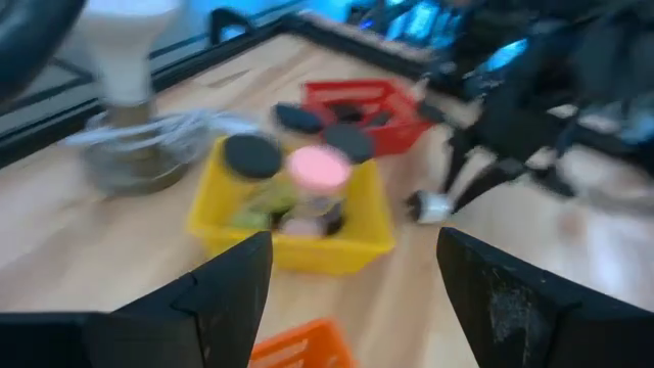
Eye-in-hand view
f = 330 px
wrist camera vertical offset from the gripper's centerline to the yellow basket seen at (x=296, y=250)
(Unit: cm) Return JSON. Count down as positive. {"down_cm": 7.8}
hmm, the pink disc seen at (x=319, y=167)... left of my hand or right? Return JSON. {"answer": "left"}
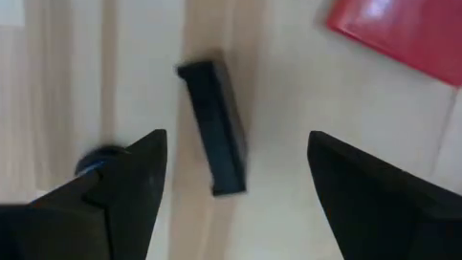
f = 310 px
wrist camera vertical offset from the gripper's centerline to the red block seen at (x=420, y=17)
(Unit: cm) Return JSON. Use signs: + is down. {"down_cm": -4.0}
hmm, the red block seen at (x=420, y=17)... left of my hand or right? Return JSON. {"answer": "right"}
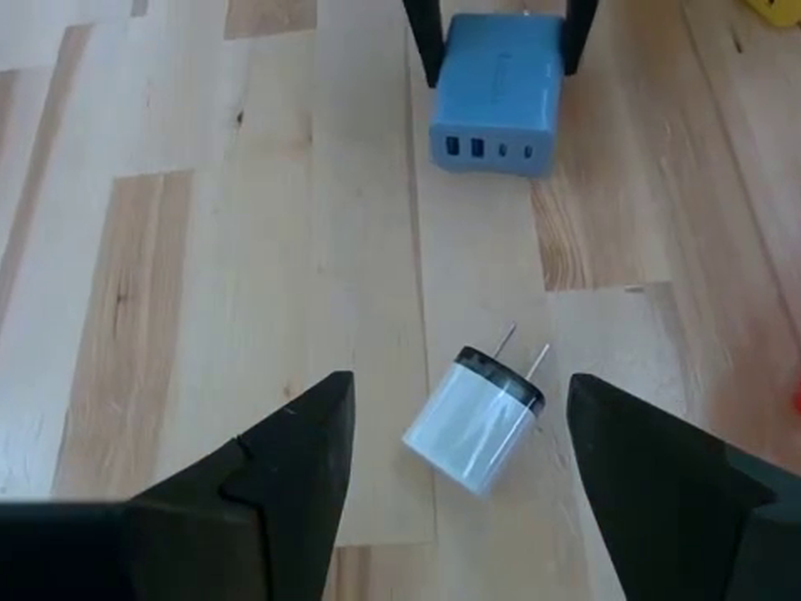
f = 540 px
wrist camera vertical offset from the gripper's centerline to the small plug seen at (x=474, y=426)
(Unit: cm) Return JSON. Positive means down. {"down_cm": 2.8}
